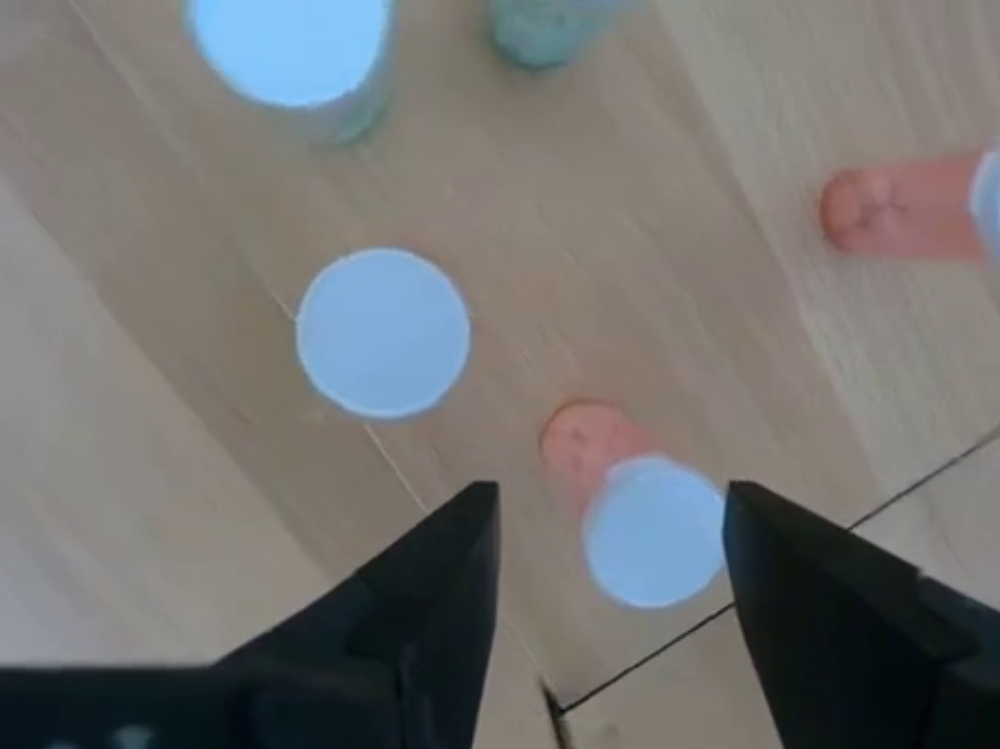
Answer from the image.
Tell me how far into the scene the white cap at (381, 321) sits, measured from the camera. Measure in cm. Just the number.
10.7
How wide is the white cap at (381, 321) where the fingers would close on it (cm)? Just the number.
2.5
